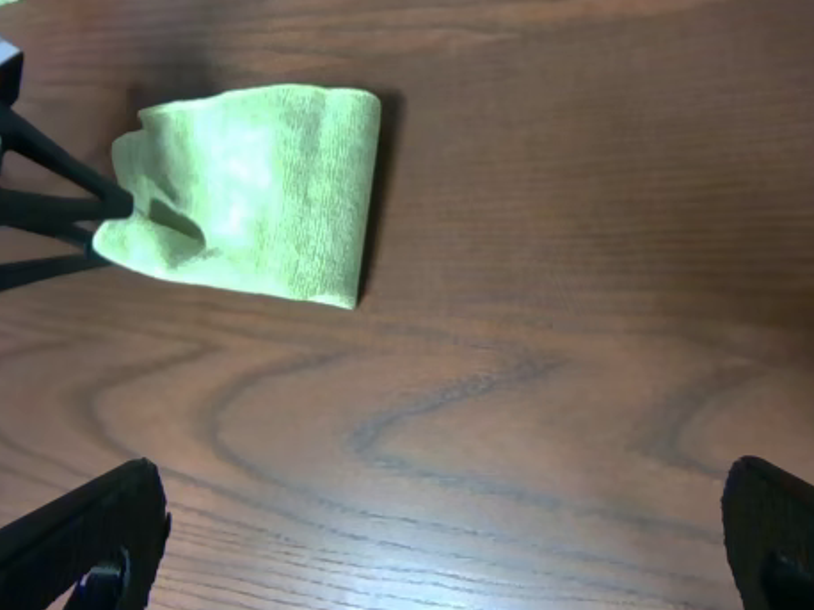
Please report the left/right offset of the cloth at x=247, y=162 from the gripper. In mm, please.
left: 99 mm
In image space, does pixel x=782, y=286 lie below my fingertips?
no
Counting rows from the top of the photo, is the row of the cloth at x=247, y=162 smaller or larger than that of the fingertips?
smaller
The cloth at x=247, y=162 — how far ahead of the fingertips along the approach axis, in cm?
23 cm
